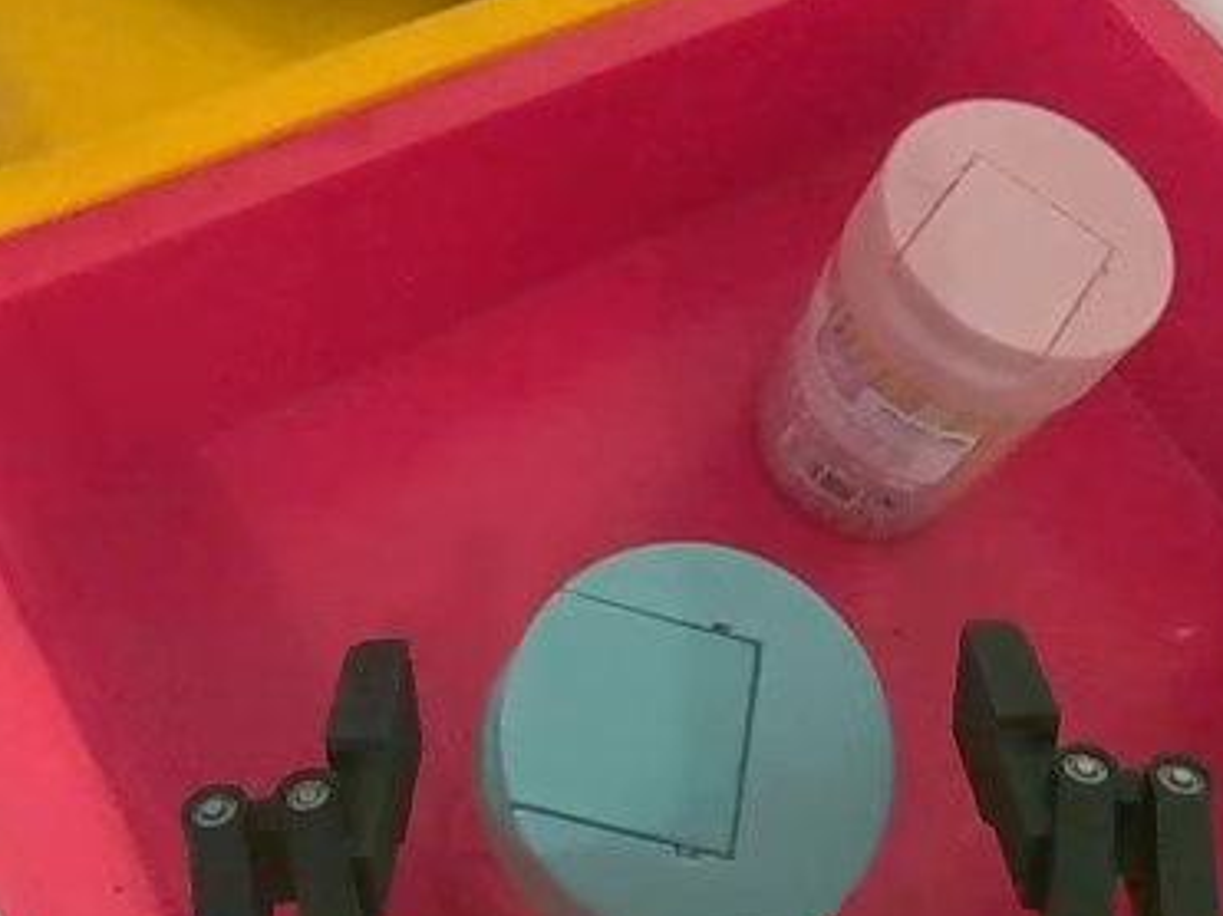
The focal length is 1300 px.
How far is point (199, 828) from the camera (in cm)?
14.2
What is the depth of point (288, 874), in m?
0.143
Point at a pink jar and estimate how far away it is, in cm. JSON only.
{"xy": [1000, 268], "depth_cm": 19.8}
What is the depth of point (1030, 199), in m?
0.205
